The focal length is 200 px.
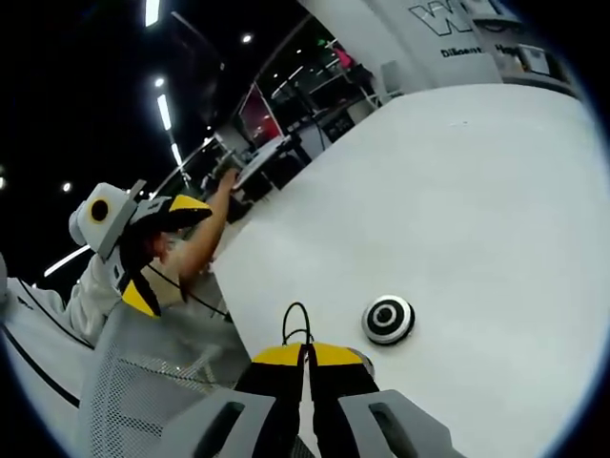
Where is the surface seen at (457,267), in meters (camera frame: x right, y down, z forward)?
(0.138, 0.023, 0.146)

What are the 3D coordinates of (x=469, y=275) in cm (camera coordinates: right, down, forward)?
(14.3, 2.9, 13.3)

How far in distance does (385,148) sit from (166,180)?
484.2cm

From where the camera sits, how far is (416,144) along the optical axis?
338 millimetres

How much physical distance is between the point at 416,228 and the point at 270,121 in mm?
615

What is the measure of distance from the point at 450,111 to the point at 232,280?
710mm

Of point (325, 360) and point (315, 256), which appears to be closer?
point (325, 360)

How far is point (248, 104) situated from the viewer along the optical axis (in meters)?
0.64

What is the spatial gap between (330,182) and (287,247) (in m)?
0.19

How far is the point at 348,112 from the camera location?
1.91 meters

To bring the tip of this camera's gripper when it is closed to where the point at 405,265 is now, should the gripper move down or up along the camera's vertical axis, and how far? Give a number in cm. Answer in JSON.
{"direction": "up", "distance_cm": 3.8}

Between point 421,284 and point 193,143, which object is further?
point 193,143

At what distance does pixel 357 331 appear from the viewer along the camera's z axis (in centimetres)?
16.8

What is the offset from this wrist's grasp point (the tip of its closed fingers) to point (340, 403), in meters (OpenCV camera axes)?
(0.006, -0.011, -0.077)

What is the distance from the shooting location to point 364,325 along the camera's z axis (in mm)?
149

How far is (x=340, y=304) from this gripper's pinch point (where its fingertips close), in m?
0.08

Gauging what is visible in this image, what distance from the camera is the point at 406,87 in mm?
1434

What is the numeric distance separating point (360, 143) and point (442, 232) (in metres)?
0.44

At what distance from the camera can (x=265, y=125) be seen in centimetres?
64.4

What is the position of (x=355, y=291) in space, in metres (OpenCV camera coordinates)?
(0.051, 0.051, 0.202)

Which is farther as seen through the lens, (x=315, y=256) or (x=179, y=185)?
(x=179, y=185)

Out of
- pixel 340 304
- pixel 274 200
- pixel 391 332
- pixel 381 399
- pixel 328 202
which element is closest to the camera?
pixel 381 399

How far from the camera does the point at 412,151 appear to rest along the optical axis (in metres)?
0.33

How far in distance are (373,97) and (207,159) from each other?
357.7 centimetres

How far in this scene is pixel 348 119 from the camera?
195.3cm

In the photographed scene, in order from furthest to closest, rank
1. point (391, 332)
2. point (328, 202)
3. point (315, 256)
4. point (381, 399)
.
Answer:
point (328, 202), point (315, 256), point (391, 332), point (381, 399)

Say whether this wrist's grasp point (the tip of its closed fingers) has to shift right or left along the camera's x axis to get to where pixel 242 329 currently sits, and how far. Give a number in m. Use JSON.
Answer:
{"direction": "left", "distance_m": 0.098}
